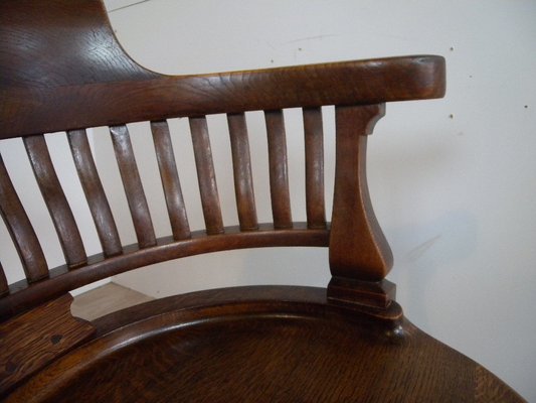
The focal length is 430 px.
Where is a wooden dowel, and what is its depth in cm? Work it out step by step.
Position in the image: (55, 200)
Edges: (31, 136), (79, 265)
Size in pixels = √((79 - 31)² + (265 - 136)²) = 138 px
True size ≈ 14.0 cm
Depth = focal length × true size / size in pixels = 430 × 14.0 / 138 = 43.6 cm
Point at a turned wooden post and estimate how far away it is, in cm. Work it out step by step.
Position in the image: (356, 217)
Edges: (352, 106), (360, 303)
Size in pixels = √((360 - 352)² + (303 - 106)²) = 197 px
True size ≈ 20.0 cm
Depth = focal length × true size / size in pixels = 430 × 20.0 / 197 = 43.7 cm
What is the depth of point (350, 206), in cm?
44.1
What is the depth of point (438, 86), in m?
0.388
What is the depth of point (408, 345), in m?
0.405
